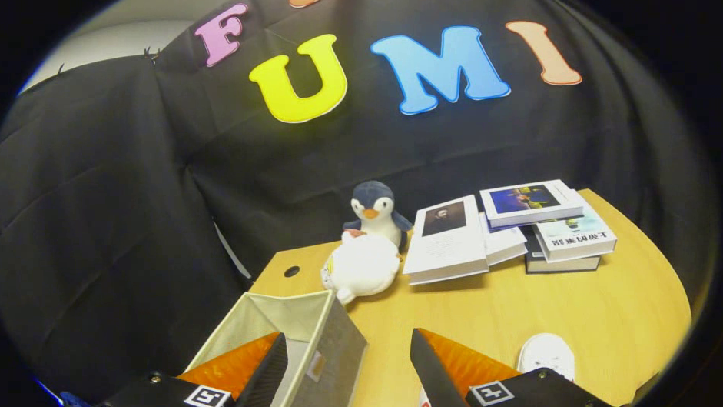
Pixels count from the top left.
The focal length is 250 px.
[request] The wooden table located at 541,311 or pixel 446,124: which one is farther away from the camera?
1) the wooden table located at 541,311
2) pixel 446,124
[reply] 2
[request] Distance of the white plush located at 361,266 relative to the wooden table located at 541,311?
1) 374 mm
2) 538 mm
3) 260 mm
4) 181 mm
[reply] 1
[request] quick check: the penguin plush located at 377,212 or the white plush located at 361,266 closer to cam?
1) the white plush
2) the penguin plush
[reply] 1
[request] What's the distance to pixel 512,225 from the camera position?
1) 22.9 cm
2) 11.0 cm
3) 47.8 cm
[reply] 3
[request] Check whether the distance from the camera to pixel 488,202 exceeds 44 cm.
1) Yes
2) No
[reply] 1
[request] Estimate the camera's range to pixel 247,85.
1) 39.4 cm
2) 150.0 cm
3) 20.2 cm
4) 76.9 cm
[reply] 4
